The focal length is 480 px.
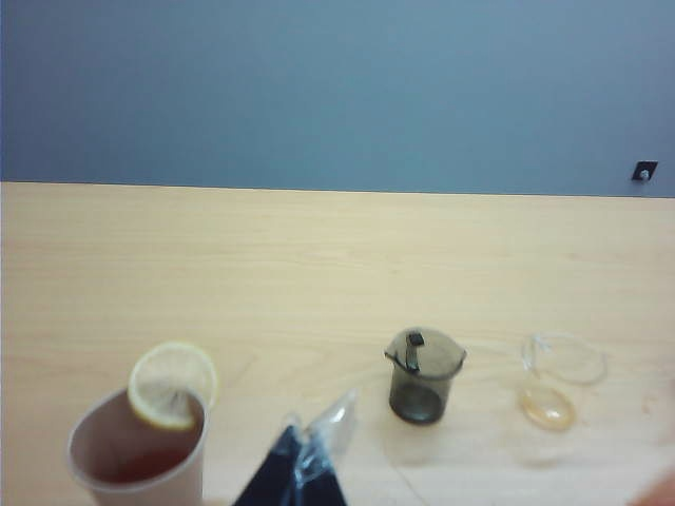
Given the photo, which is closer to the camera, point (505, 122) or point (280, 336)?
point (280, 336)

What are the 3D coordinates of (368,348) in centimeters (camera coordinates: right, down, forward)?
(2.2, 9.5, 48.1)

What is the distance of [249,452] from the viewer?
1.233ft

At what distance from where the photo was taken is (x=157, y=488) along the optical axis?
25.8 centimetres

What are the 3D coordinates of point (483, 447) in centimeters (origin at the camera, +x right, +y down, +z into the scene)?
(11.2, 15.8, 39.3)

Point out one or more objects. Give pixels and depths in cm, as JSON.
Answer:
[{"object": "paper cup", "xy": [137, 464], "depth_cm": 31.7}, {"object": "lemon slice", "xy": [172, 384], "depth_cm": 30.7}]

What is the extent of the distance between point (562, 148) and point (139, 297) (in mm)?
1792

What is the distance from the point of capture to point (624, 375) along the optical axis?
47.2 centimetres

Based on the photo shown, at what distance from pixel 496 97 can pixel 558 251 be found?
1.195 m

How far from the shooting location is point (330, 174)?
172.4 cm

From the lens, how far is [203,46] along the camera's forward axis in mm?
1410

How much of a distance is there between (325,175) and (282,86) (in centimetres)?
34.3

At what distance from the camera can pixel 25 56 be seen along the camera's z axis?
1336 mm

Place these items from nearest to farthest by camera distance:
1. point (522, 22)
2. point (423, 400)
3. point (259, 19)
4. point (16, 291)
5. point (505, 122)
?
point (423, 400) < point (16, 291) < point (259, 19) < point (522, 22) < point (505, 122)

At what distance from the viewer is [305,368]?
0.453 meters

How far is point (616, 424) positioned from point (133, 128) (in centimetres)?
150.7

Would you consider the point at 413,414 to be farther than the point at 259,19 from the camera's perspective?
No

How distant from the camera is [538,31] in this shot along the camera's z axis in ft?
5.214
